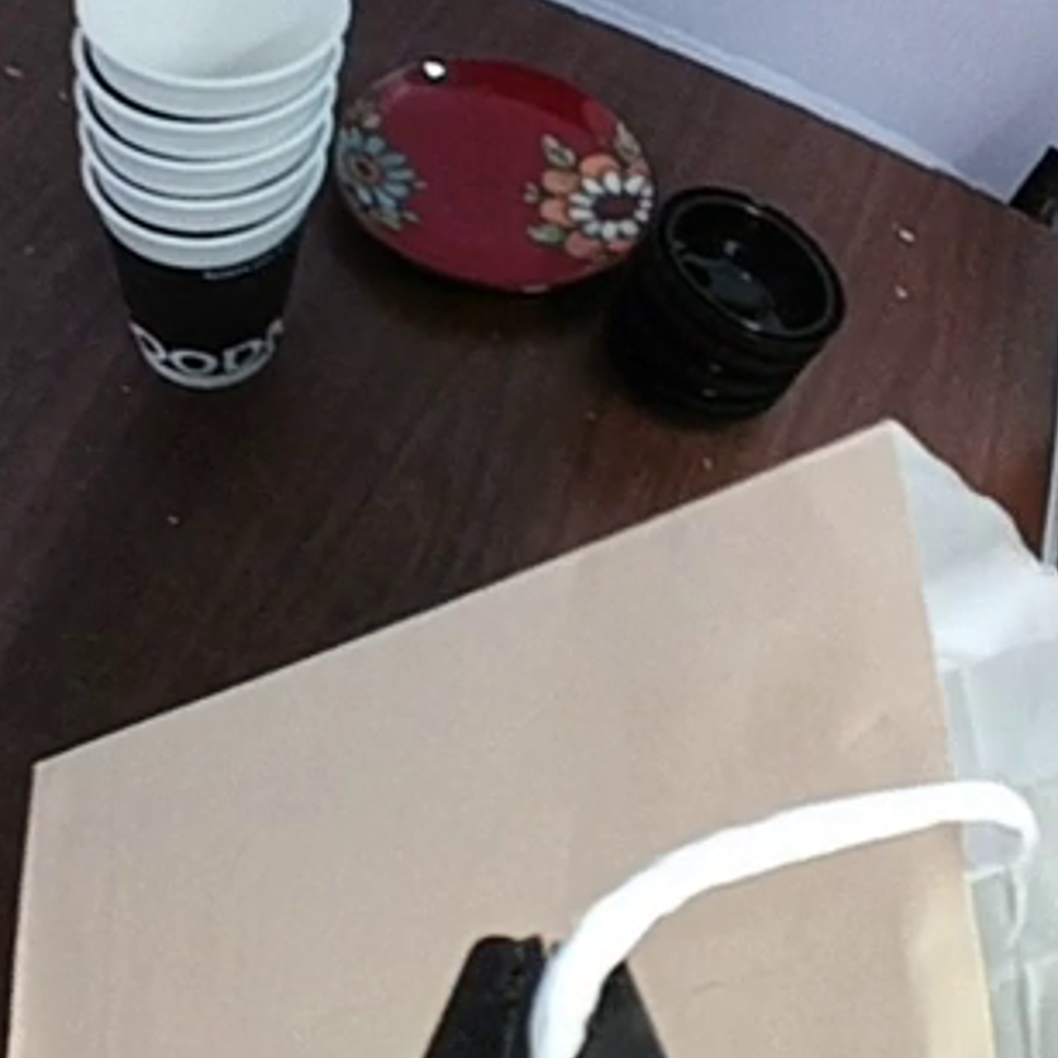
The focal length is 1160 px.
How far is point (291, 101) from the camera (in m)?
0.350
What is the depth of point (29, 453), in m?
0.438
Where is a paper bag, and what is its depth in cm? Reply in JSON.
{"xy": [453, 801], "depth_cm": 18.3}
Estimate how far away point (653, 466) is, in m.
0.497
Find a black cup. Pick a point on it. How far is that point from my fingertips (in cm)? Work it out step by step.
Where the fingertips would meet: at (546, 991), depth ≈ 9.3 cm
Black cup: at (728, 301), depth ≈ 48.1 cm
Forward = object depth - fingertip depth = 48.1 - 9.3 = 38.8 cm
Right of the fingertips ≈ 8.1 cm
Down from the fingertips ≈ -9.0 cm
Distance = √(forward² + right² + down²) = √(38.8² + 8.1² + (-9.0)²) = 40.6 cm
